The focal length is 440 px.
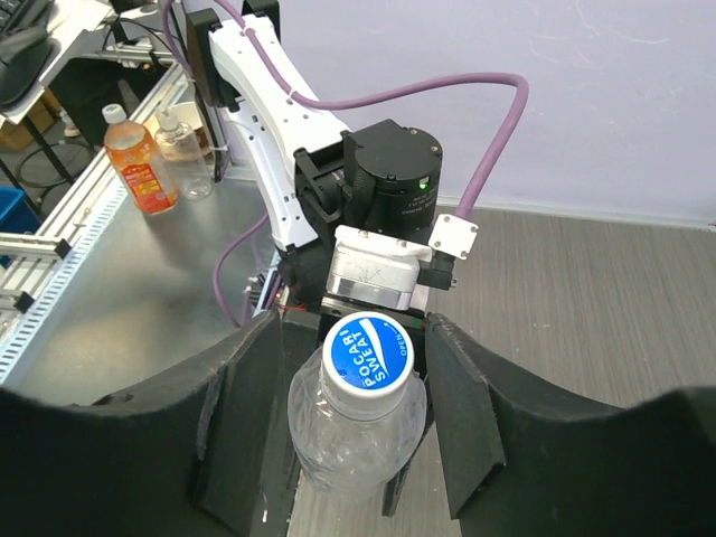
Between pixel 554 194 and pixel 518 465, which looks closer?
pixel 518 465

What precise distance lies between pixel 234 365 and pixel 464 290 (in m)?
0.666

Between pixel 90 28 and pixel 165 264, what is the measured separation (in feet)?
1.273

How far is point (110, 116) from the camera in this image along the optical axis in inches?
27.95

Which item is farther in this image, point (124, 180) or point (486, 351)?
point (124, 180)

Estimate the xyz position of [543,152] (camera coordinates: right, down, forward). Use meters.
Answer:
(0.336, -0.211, 0.797)

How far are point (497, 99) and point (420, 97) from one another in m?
0.129

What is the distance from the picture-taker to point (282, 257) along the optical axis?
2.050ft

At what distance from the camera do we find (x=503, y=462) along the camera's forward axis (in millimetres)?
66

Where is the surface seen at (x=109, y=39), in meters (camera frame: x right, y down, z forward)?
(-0.378, -0.345, 0.654)

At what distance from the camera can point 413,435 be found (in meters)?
0.185

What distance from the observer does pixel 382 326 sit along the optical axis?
14.0 centimetres

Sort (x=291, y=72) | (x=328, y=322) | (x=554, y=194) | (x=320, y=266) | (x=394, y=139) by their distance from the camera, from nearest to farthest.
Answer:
1. (x=328, y=322)
2. (x=394, y=139)
3. (x=291, y=72)
4. (x=320, y=266)
5. (x=554, y=194)

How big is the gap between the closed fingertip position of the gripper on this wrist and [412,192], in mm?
143

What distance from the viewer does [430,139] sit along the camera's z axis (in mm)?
287

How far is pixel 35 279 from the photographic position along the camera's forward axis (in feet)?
2.487

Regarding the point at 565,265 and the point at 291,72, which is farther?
the point at 565,265

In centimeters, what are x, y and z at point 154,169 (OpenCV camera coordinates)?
(-36.1, -17.4, 76.8)

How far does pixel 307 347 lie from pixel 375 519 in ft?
1.240

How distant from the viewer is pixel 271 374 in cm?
12.6

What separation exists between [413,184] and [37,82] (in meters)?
0.471

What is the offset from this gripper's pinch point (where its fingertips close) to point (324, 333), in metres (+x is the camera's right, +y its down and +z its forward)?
(-0.018, 0.022, 0.114)

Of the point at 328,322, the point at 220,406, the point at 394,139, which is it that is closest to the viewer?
the point at 220,406

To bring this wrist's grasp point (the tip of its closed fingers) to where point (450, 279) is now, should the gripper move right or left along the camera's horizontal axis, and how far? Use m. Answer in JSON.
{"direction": "right", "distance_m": 0.047}

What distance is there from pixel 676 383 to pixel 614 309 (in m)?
0.133

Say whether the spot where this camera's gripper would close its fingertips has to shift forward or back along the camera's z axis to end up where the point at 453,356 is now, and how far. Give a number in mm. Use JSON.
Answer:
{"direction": "back", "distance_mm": 47}

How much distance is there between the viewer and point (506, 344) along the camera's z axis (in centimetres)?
66.8
